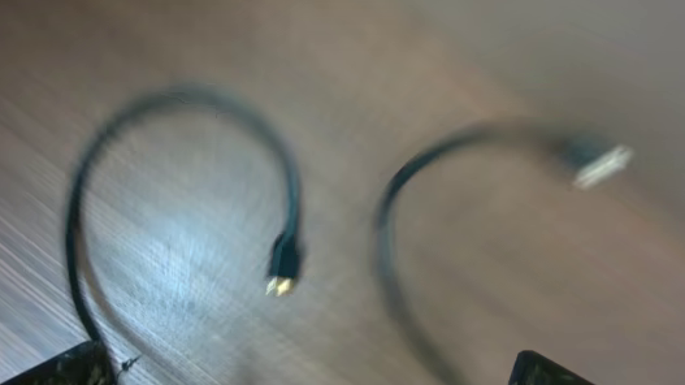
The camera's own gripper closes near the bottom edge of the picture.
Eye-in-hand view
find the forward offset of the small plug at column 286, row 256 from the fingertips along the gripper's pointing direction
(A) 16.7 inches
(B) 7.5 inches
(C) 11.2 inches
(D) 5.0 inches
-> D
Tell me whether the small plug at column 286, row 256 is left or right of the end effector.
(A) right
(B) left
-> B
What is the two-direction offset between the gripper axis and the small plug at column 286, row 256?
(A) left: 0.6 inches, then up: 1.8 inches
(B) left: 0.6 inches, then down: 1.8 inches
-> B
